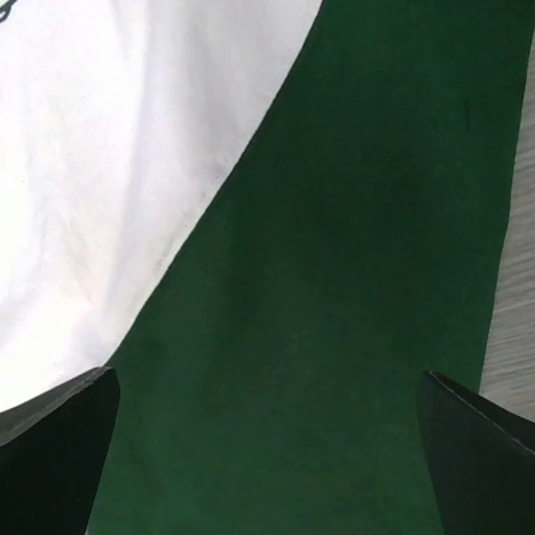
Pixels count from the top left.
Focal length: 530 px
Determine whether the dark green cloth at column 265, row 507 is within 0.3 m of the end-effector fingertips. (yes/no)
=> yes
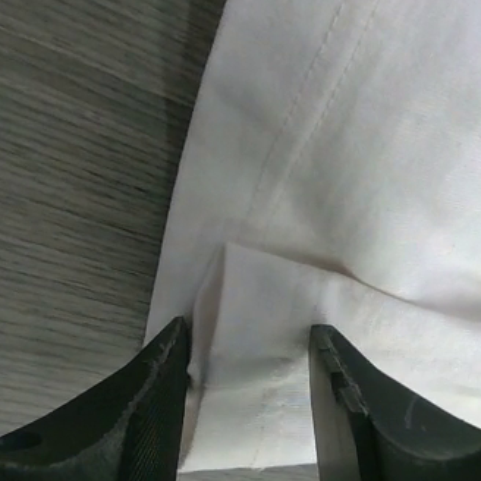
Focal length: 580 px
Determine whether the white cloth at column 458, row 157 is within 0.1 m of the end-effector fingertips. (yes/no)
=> yes
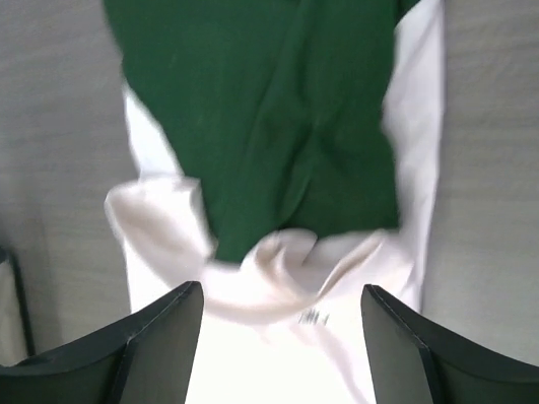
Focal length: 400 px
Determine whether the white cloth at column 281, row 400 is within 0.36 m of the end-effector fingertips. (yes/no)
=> yes
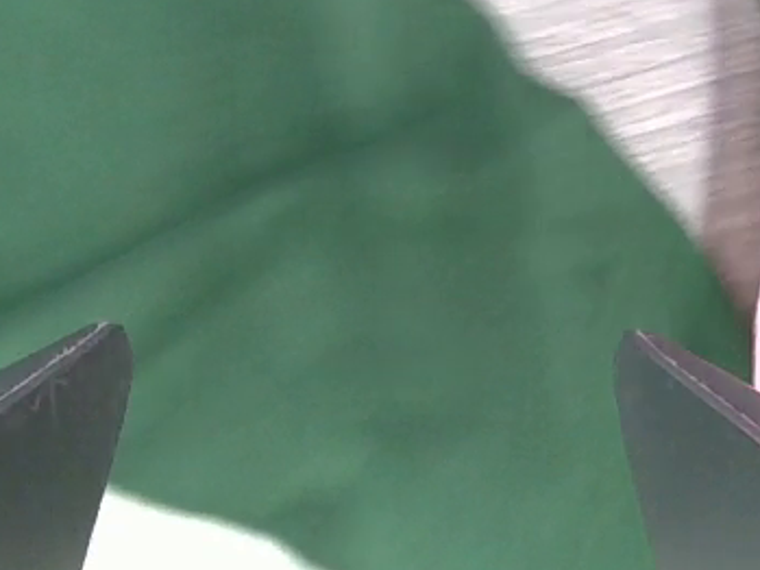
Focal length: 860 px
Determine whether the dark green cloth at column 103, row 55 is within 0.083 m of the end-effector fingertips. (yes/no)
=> no
